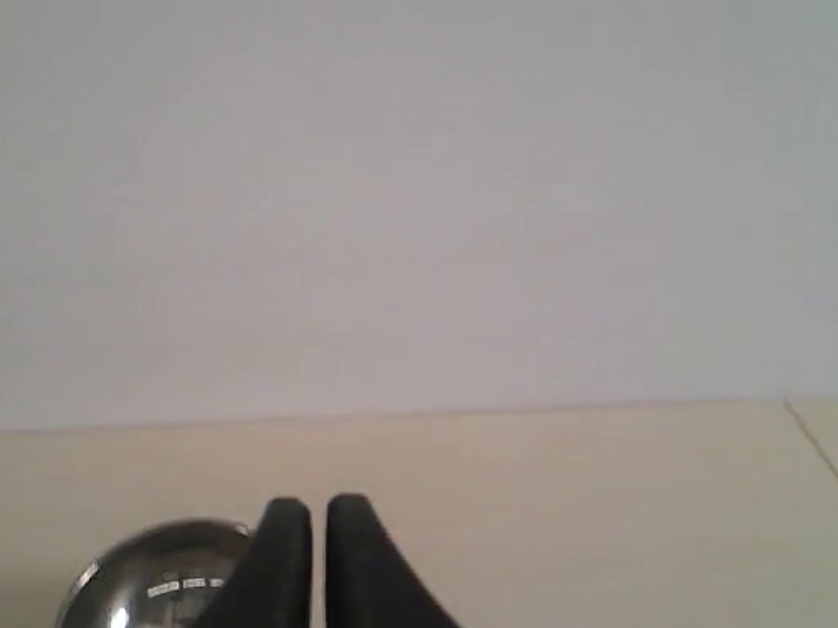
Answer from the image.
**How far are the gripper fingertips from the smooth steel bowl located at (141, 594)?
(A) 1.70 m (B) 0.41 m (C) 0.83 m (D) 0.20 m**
B

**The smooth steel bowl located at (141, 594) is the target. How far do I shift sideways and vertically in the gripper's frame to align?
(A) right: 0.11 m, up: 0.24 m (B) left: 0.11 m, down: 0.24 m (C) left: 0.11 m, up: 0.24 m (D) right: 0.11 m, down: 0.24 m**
B

